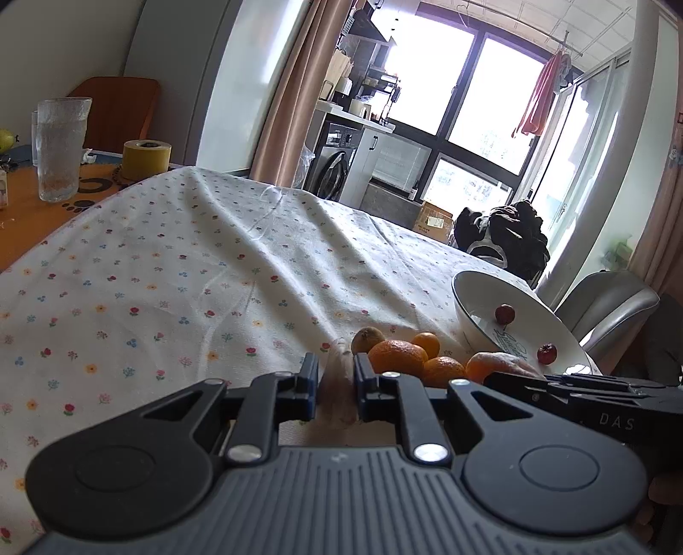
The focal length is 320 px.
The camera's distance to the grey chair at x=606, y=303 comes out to 34.9 inches.
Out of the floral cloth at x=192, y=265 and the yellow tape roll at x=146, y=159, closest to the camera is the floral cloth.
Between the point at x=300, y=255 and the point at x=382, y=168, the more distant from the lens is the point at x=382, y=168.
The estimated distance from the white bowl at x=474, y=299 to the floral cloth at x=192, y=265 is 12.3 inches.
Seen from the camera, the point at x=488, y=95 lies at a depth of 85.6 inches.
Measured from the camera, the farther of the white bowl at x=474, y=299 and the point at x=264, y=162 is the point at x=264, y=162.
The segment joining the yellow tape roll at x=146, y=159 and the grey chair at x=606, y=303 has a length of 56.1 inches.
